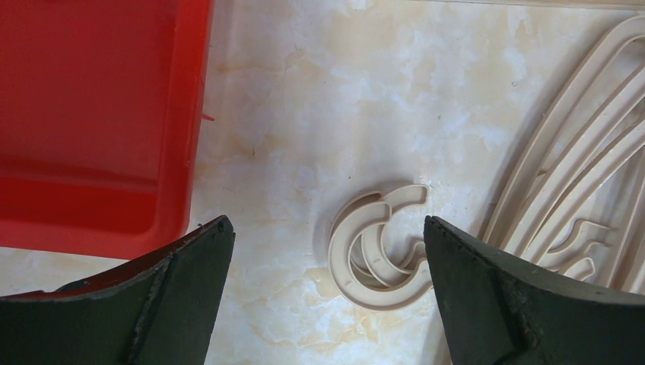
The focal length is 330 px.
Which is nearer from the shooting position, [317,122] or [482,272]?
[482,272]

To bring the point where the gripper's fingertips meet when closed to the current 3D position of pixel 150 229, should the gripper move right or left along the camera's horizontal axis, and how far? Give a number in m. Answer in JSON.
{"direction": "left", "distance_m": 0.083}

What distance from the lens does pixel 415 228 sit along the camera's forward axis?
248 millimetres

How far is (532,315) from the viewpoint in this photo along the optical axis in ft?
0.23

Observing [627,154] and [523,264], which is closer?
[523,264]

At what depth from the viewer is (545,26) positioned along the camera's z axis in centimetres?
24.2

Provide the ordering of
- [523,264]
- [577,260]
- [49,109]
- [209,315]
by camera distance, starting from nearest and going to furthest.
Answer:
[523,264], [209,315], [49,109], [577,260]

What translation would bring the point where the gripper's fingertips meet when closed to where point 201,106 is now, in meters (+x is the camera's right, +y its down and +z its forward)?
(-0.063, -0.057, 0.015)

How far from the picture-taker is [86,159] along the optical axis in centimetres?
22.0

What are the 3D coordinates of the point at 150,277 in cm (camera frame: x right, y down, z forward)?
(-4.4, 2.4, 8.1)

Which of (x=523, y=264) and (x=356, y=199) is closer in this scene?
(x=523, y=264)

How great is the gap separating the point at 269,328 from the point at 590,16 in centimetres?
33.6

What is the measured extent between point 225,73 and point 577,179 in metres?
0.28

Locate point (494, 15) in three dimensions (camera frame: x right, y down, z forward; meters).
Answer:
(0.122, -0.122, 0.237)

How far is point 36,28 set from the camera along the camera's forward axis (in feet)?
0.69

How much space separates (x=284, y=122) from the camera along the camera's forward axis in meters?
0.23

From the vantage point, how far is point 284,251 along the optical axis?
0.24m

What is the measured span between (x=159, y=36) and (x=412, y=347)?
293 millimetres

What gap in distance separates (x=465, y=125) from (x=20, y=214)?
0.888ft

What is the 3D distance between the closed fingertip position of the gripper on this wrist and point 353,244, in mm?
89

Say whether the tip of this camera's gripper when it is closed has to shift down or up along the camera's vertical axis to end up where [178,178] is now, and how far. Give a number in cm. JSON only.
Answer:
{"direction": "up", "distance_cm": 2.1}

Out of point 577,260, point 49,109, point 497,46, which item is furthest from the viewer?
point 577,260

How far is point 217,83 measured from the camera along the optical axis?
224 mm

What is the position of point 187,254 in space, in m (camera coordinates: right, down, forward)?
(-0.043, 0.022, 0.101)

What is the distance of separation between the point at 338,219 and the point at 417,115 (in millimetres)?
95

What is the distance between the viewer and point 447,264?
120 mm

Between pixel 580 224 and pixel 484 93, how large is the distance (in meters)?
0.13
